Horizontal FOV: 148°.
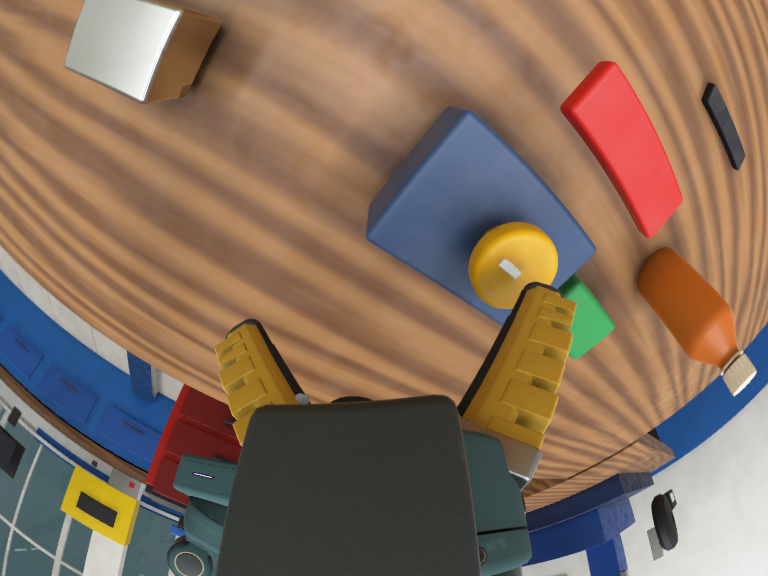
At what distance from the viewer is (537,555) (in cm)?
105.7

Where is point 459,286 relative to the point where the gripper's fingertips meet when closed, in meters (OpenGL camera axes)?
(0.044, 0.018, -0.052)

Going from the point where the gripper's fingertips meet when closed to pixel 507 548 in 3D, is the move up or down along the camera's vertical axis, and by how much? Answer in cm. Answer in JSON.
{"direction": "down", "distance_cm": 3.3}

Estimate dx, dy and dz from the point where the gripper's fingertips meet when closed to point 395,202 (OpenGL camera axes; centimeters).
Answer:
(0.3, 6.2, -2.0)

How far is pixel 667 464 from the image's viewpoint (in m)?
1.639

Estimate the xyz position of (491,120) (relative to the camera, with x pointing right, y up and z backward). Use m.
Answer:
(0.073, 0.114, -0.171)

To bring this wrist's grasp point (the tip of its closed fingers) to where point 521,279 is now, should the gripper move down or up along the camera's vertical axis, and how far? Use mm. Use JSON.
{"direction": "up", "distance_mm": 22}

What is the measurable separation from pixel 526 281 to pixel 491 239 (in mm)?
31

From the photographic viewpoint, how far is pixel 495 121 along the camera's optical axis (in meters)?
0.172

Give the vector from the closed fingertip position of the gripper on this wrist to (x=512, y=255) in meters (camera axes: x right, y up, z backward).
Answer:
(0.057, 0.033, -0.001)

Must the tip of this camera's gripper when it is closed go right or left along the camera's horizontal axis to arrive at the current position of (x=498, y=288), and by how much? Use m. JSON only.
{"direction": "right", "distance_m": 0.054}

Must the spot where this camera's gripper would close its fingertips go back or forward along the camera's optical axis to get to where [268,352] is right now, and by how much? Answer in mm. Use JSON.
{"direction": "back", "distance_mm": 22}

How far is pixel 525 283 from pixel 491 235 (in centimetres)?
3.2

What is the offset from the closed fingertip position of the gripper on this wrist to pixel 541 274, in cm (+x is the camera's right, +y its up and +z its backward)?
(7.7, 2.4, -0.8)

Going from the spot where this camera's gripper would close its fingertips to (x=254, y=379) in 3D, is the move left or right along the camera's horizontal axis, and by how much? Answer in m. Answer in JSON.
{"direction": "left", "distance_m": 0.049}

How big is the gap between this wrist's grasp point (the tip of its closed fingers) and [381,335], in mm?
167

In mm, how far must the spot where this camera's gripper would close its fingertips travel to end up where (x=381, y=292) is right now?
132

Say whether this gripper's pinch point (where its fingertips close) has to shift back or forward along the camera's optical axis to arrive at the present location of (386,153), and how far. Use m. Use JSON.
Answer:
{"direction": "forward", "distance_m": 0.059}

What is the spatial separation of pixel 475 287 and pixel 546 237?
4.3 centimetres

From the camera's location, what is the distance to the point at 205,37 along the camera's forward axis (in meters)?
0.112
